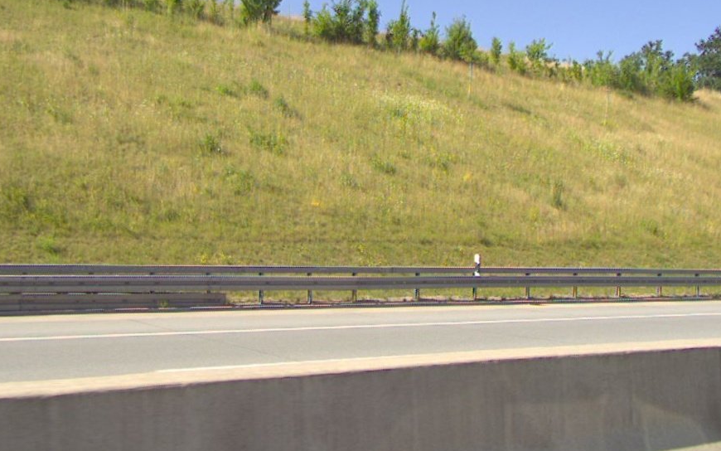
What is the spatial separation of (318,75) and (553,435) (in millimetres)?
38529

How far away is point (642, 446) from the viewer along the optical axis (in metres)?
4.97

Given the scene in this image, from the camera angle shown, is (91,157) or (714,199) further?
(714,199)

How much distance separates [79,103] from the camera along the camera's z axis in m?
27.2

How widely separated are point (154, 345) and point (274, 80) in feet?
94.7

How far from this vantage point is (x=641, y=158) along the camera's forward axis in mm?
45834

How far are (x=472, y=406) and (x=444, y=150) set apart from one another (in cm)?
3159

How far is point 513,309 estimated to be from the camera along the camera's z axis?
1785cm

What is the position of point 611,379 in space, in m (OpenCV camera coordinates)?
(1.47, 0.87, 4.97)

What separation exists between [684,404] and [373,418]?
8.06 ft

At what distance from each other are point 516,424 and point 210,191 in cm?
1992

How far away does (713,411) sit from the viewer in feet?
18.0

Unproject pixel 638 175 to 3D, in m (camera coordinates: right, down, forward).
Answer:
(13.84, -2.39, 42.71)

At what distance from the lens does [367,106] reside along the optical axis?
38.3m

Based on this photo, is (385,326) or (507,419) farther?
(385,326)

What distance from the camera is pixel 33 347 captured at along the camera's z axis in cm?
953

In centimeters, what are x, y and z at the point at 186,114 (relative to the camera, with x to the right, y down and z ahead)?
(-638, -387, 2929)

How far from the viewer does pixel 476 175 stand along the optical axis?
33.7 metres

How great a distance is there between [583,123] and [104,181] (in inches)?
1402

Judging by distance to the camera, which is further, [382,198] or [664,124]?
[664,124]

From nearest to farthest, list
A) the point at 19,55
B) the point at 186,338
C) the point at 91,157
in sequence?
the point at 186,338
the point at 91,157
the point at 19,55

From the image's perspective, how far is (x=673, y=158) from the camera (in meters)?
48.0

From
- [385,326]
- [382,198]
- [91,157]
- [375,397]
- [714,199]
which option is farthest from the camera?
[714,199]
